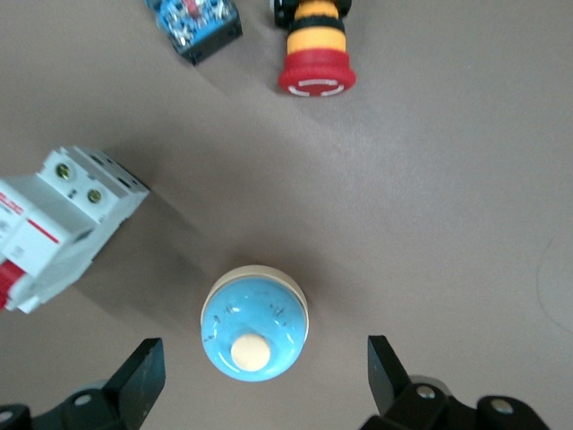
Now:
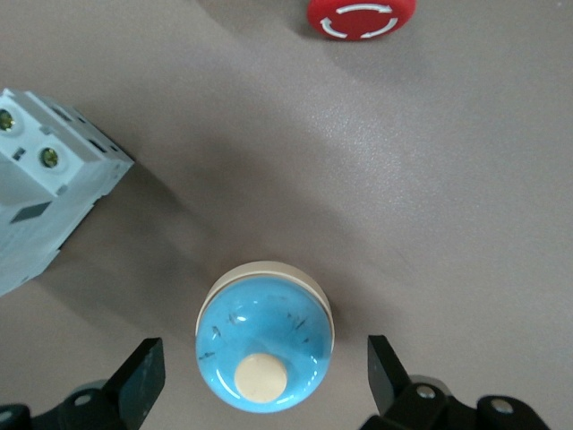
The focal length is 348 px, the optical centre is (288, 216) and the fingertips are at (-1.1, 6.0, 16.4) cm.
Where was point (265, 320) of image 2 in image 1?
[253, 310]
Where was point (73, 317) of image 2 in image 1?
[103, 314]
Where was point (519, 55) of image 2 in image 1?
[443, 103]
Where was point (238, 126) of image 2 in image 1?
[230, 162]
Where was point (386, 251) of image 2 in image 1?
[348, 255]
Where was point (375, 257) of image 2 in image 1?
[340, 260]
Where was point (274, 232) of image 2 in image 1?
[260, 242]
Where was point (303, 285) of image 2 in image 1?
[282, 282]
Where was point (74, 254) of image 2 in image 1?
[103, 264]
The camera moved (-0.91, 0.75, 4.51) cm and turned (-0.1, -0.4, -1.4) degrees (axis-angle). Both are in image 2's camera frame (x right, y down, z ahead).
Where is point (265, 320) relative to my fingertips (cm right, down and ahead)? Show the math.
Same point in image 1: (253, 310)
Lens distortion: small
Without the rotation = (253, 310) rotated by (0.1, 0.4, 1.4) degrees = (253, 308)
Parallax in x = 253 − 265 = -12 px
Pixels from centre = 253 − 288 = -35 px
Depth = (focal length × move right − pixels from centre × move ahead) ÷ parallax = (348 × (-0.91) − (-35) × 4.51) ÷ (-12) = (-316.68 − (-157.85)) ÷ (-12) = -158.83 ÷ (-12) = 13.2 cm
Right of the camera = (x − centre x) × depth ÷ focal length = (265 − 288) × 13.2 ÷ 348 = -0.9 cm
Down from the camera = (y − centre y) × depth ÷ focal length = (320 − 216) × 13.2 ÷ 348 = 3.9 cm
Offset = (right, down, depth) − fingertips = (-0.9, 3.9, 13.2) − (-1.1, 6.0, 16.4) = (0.2, -2.1, -3.2) cm
Between the fingers? no
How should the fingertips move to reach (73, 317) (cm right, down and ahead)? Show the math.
Same point in image 1: (103, 314)
Lens distortion: small
Without the rotation = (103, 314) rotated by (0.1, 0.4, 1.4) degrees = (104, 308)
Parallax in x = 104 − 73 = 31 px
Pixels from centre = 104 − 288 = -184 px
Depth = (focal length × move right − pixels from centre × move ahead) ÷ parallax = (348 × (-0.91) − (-184) × 4.51) ÷ 31 = (-316.68 − (-829.84)) ÷ 31 = 513.16 ÷ 31 = 16.6 cm
Right of the camera ≈ -10.4 cm
Down from the camera ≈ 4.9 cm
Offset = (right, down, depth) − fingertips = (-10.4, 4.9, 16.6) − (-1.1, 6.0, 16.4) = (-9.3, -1.1, 0.2) cm
Between the fingers? no
